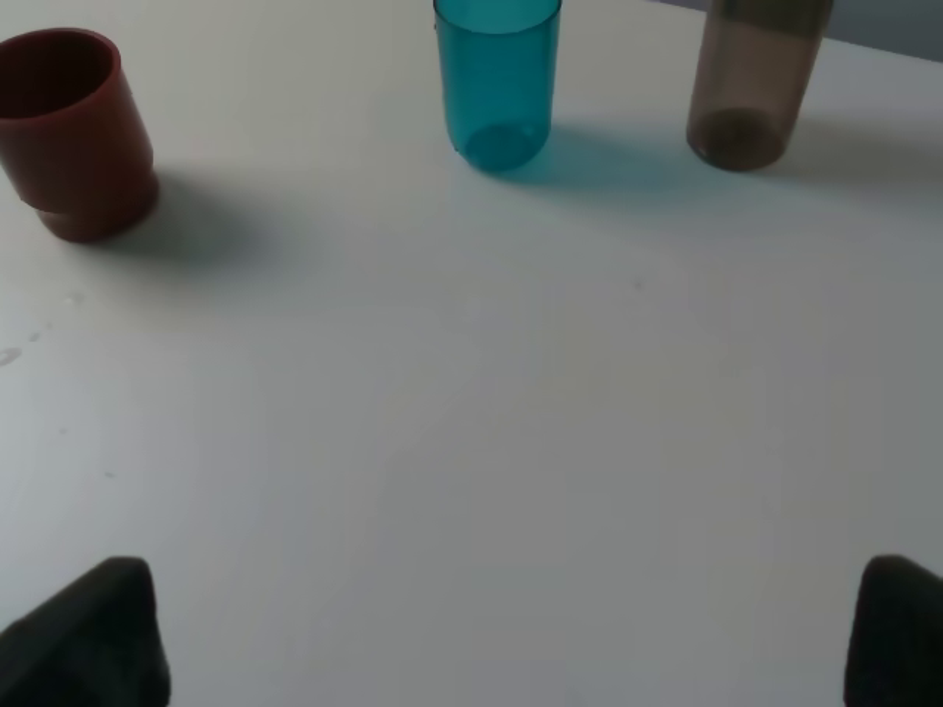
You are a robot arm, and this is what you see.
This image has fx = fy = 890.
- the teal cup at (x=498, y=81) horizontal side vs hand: right
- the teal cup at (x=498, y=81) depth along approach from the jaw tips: 316 mm
